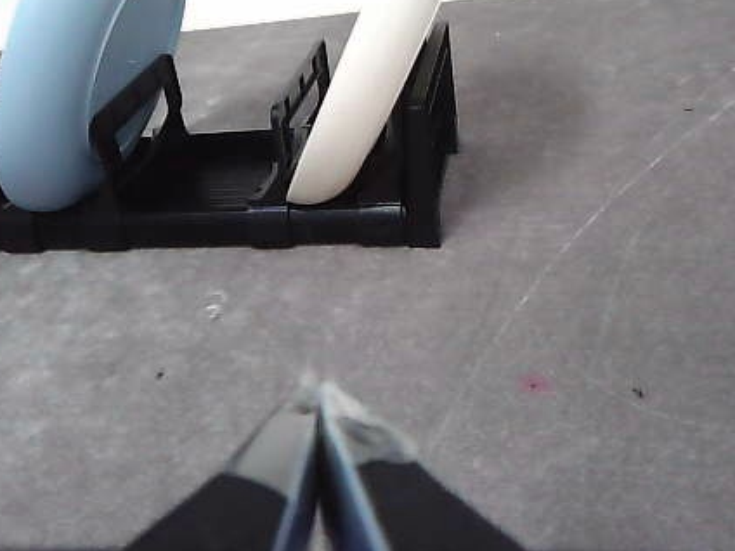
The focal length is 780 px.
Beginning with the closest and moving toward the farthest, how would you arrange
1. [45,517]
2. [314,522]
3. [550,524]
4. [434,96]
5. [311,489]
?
[311,489] → [314,522] → [550,524] → [45,517] → [434,96]

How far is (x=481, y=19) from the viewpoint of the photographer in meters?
0.675

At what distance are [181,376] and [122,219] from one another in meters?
0.129

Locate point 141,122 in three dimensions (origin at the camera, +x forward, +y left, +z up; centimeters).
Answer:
(46.8, 13.8, 9.4)

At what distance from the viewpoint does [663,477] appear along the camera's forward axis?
0.267 meters

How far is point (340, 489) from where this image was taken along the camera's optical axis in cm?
10.2

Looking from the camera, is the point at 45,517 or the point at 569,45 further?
the point at 569,45

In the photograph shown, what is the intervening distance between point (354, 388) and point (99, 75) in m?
0.204

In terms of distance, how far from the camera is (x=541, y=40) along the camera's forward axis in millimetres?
615

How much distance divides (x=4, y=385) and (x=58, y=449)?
2.37 inches

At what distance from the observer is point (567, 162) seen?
45.0cm

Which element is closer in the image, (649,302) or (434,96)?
(649,302)

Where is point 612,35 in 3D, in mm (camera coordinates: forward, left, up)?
(604, -186, 183)

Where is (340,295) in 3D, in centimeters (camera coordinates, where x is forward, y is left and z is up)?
(37.4, 1.3, -1.0)

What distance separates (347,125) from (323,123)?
11mm

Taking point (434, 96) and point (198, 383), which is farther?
point (434, 96)

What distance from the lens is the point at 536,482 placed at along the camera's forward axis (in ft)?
0.890

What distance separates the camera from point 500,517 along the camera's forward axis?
26.2 cm

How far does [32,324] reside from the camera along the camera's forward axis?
38.9 cm

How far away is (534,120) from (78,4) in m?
0.286

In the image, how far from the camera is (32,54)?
33.7cm

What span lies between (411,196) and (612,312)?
0.109m

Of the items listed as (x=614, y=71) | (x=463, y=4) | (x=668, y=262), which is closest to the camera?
(x=668, y=262)
